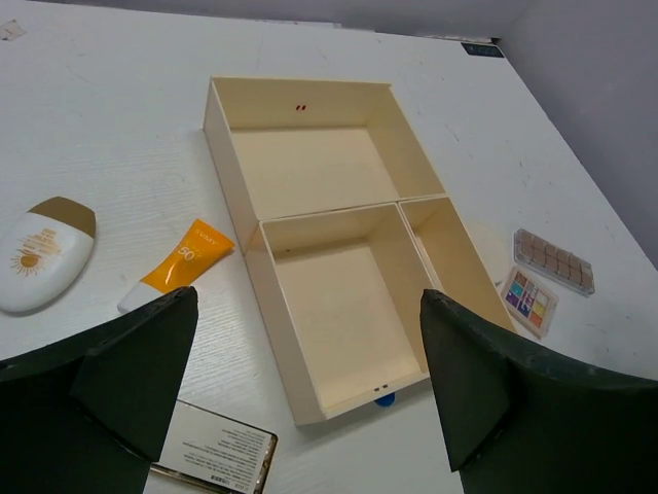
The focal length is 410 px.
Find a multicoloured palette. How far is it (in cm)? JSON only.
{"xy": [531, 303], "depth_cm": 51.4}
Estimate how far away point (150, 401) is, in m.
0.111
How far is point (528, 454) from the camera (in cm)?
7.1
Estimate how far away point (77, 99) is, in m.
0.415
